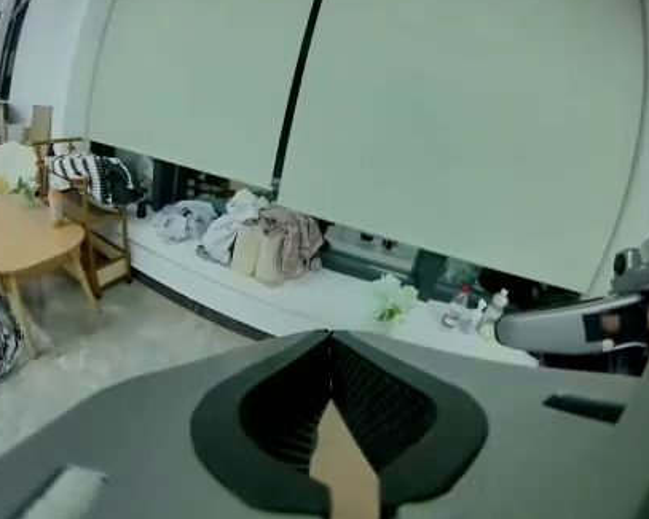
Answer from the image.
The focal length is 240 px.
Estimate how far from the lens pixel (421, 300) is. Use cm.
122.0 centimetres
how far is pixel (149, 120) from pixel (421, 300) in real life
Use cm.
186.8 centimetres
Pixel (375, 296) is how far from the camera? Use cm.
56.7 centimetres
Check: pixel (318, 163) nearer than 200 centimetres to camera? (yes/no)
yes
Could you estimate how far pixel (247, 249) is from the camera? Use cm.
101.5 centimetres
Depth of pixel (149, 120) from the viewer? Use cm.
110.1 centimetres
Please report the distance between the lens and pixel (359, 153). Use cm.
96.7 centimetres
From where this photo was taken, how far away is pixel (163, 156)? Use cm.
116.9 centimetres
